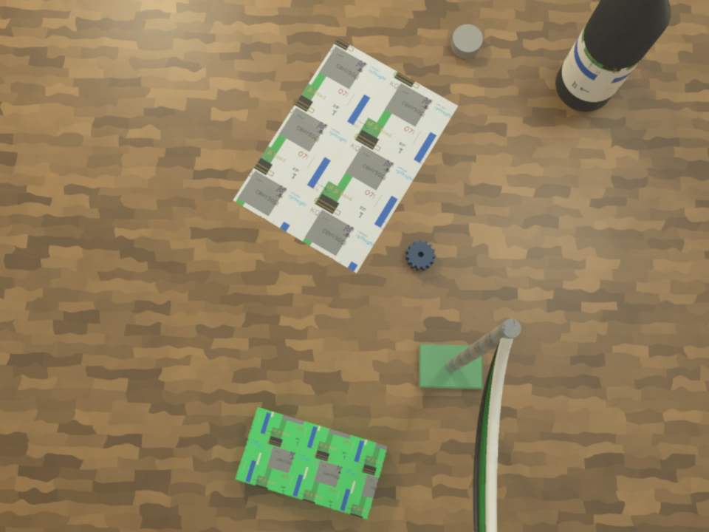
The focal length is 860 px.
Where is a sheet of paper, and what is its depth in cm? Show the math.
Pixel: (346, 154)
Edges: (294, 236), (395, 71)
Size in pixels = sqrt((395 - 294)^2 + (236 - 71)^2) = 193 px
True size ≈ 29.5 cm
Distance from the camera = focal length * true size / size in pixels = 860 * 29.5 / 193 = 131.5 cm
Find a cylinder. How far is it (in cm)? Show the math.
Pixel: (467, 41)
Edges: (461, 57), (472, 25)
Size in pixels = sqrt((472 - 461)^2 + (57 - 25)^2) = 34 px
True size ≈ 5.0 cm
Distance from the camera = focal length * true size / size in pixels = 860 * 5.0 / 34 = 126.5 cm
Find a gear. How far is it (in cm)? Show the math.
Pixel: (421, 250)
Edges: (406, 255), (435, 255)
Size in pixels = 435 - 406 = 29 px
True size ≈ 4.1 cm
Distance from the camera = focal length * true size / size in pixels = 860 * 4.1 / 29 = 121.6 cm
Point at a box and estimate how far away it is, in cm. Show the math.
Pixel: (312, 462)
Edges: (246, 443), (376, 482)
Size in pixels = sqrt((376 - 246)^2 + (482 - 443)^2) = 136 px
True size ≈ 18.1 cm
Distance from the camera = focal length * true size / size in pixels = 860 * 18.1 / 136 = 114.5 cm
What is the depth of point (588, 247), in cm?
125.5
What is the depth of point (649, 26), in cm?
104.9
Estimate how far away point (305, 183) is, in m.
1.27
